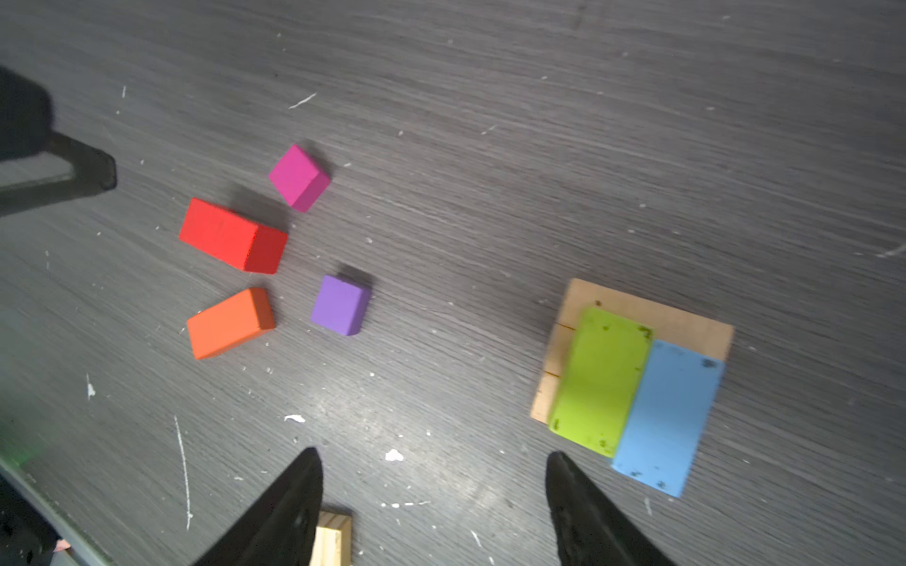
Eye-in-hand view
<question>If an editor dragged the two together until they overlapped, respecting occlusion by depth, which of the lime green rectangular block seen at column 611, row 343 or the orange block seen at column 234, row 321 would get covered?</question>
<answer>the orange block</answer>
<question>A lid slides in horizontally and hides the red block seen at column 247, row 244 only after hiding the light blue rectangular block seen at column 681, row 378. From which side of the image does it enter: right or left?</question>
<answer>right</answer>
<question>Should I tell a person facing the camera to turn to their right from the orange block seen at column 234, row 321 to find the lime green rectangular block seen at column 611, row 343?</question>
<answer>no</answer>
<question>If this photo were rotated 180 degrees, which would then sit nearer the bottom edge, the red block seen at column 247, row 244 or the light blue rectangular block seen at column 681, row 378?</question>
<answer>the red block</answer>
<question>If this image were mirrored left-to-right, would the lime green rectangular block seen at column 611, row 343 then be to the right or left of the orange block seen at column 234, row 321?</question>
<answer>left</answer>
<question>If a grayscale depth render shows close things white and distant things black, which would be whiter, the light blue rectangular block seen at column 681, row 378 or the red block seen at column 247, row 244?</question>
<answer>the light blue rectangular block</answer>
